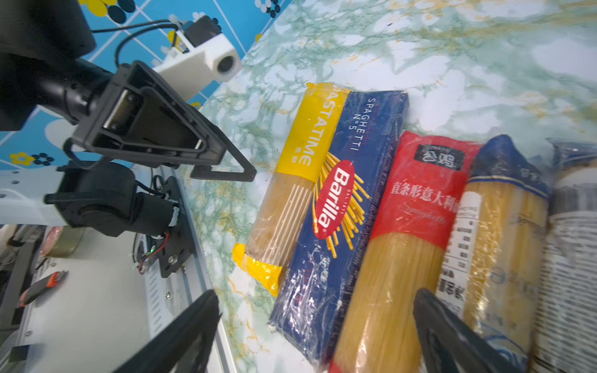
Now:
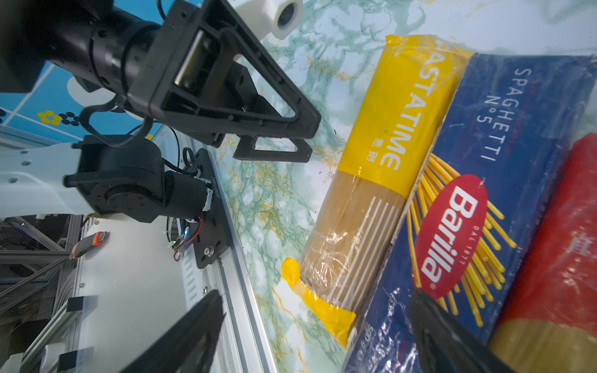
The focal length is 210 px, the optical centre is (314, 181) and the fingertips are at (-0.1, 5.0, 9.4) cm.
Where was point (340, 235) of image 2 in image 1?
[272, 214]
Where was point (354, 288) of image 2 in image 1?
[281, 248]
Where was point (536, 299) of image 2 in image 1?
[380, 226]
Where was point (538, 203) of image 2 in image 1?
[379, 171]
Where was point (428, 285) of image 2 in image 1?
[322, 230]
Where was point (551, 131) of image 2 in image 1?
[385, 130]
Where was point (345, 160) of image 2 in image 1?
[279, 165]
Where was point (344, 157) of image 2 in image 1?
[278, 163]
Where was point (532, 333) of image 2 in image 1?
[377, 245]
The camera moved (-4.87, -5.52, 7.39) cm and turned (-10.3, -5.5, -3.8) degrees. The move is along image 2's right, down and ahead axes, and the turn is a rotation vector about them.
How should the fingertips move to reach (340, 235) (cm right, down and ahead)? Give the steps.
Match in image 1: (272, 214)
Lens distortion: small
Without the rotation = (272, 214) rotated by (10.3, 5.5, 3.8) degrees = (292, 174)
Parallax in y = 174 - 235 = -61 px
Pixels from centre = 174 - 181 = -7 px
Depth = (focal length * move down - pixels from centre * move ahead) / parallax = (210 * (-5.52) - (-7) * 7.39) / (-61) = (-1159.2 - (-51.73)) / (-61) = -1107.47 / (-61) = 18.2 cm
Right of the camera ~ 2.2 cm
Down from the camera ~ 4.4 cm
From the fingertips = (right, down, depth) - fingertips = (2.2, 4.4, 18.2) - (-0.1, 5.0, 9.4) = (2.3, -0.6, 8.8) cm
Between the fingers? no
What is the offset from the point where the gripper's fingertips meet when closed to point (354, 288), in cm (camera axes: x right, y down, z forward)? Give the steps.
Match in image 1: (281, 248)
Lens distortion: small
Without the rotation = (281, 248) rotated by (10.3, 5.5, 3.8) degrees = (299, 206)
Parallax in y = 206 - 288 = -82 px
Pixels from centre = 206 - 181 = 25 px
Depth = (focal length * move down - pixels from centre * move ahead) / parallax = (210 * (-5.52) - 25 * 7.39) / (-82) = (-1159.2 - 184.75) / (-82) = -1343.95 / (-82) = 16.4 cm
Right of the camera ~ 3.0 cm
Down from the camera ~ 7.9 cm
From the fingertips = (right, down, depth) - fingertips = (3.0, 7.9, 16.4) - (-0.1, 5.0, 9.4) = (3.1, 2.9, 7.0) cm
Between the fingers? no
